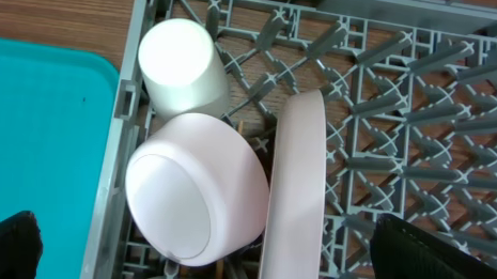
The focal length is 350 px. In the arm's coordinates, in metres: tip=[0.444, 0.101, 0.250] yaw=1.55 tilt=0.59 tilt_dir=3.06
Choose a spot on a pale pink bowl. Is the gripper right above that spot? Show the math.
Pale pink bowl: at (196, 186)
Going straight down, the gripper lands at: (195, 188)
Error right in the image ≈ 0.000 m
Error up in the image ≈ 0.001 m
Image right, in the arm's axes = (cos(yaw), sin(yaw)) = (cos(1.55), sin(1.55)) = (0.021, 1.000)
Image up, in the arm's axes = (-sin(yaw), cos(yaw)) = (-1.000, 0.021)
Move = error right × image right + error up × image up = 0.000 × (0.021, 1.000) + 0.001 × (-1.000, 0.021) = (-0.001, 0.000) m
New position = tip + move = (0.444, 0.101) + (-0.001, 0.000) = (0.443, 0.101) m
Distance to move = √((-0.001)² + 0.000²) = 0.001 m
Lined up (within 0.02 m)? 0.001 < 0.02, so yes
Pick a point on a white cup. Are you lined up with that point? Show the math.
White cup: at (179, 66)
Going straight down, the gripper lands at: (195, 188)
Error right in the image ≈ -0.014 m
Error up in the image ≈ 0.088 m
Image right, in the arm's axes = (cos(yaw), sin(yaw)) = (cos(1.55), sin(1.55)) = (0.021, 1.000)
Image up, in the arm's axes = (-sin(yaw), cos(yaw)) = (-1.000, 0.021)
Move = error right × image right + error up × image up = -0.014 × (0.021, 1.000) + 0.088 × (-1.000, 0.021) = (-0.088, -0.012) m
New position = tip + move = (0.444, 0.101) + (-0.088, -0.012) = (0.356, 0.089) m
Distance to move = √((-0.088)² + (-0.012)²) = 0.089 m
Lined up (within 0.02 m)? 0.089 ≥ 0.02, so no
